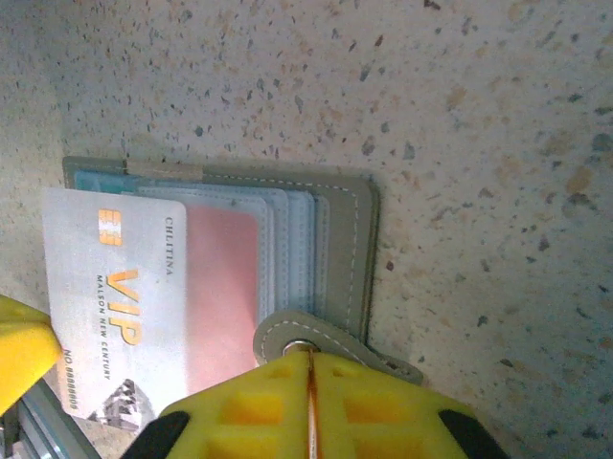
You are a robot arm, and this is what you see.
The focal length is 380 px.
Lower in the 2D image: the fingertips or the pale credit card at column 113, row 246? The fingertips
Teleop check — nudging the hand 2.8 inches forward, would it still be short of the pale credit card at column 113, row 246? Nope
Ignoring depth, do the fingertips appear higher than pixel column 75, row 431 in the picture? Yep
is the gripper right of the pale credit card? Yep
